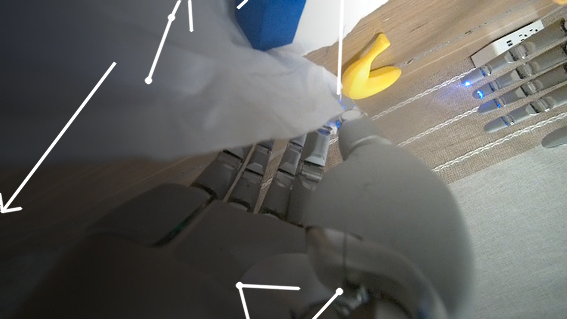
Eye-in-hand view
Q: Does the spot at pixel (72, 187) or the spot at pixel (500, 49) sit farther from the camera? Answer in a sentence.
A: The spot at pixel (500, 49) lies farther out.
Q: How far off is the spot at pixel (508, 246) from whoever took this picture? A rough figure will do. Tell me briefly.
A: Maybe 54 centimetres.
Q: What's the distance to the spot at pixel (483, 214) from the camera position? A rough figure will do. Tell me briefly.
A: 56 centimetres, roughly.
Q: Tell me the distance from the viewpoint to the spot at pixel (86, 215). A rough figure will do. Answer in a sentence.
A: Its depth is about 34 centimetres.
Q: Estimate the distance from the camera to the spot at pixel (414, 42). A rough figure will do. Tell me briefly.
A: About 29 centimetres.
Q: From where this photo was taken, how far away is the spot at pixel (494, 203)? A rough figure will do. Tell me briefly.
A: 55 centimetres or so.
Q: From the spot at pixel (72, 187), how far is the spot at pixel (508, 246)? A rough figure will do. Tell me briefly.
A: Roughly 92 centimetres in a straight line.
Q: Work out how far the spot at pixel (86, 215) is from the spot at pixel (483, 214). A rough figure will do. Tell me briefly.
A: About 92 centimetres.
